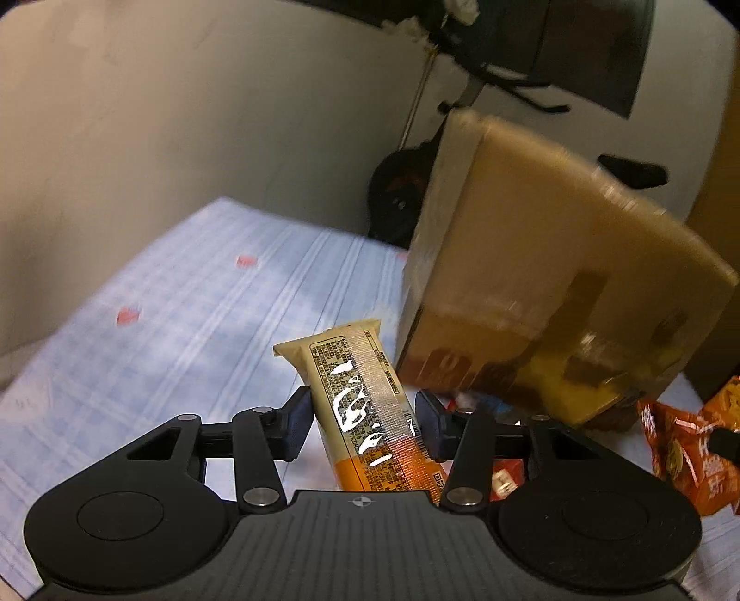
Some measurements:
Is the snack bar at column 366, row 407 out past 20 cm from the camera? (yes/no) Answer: no
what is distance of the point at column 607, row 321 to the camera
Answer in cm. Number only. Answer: 21.3
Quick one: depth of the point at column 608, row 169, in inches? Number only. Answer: 30.2
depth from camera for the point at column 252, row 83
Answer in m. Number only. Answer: 0.831
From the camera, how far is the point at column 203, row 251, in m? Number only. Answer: 0.371
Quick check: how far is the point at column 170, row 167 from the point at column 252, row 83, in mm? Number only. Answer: 352
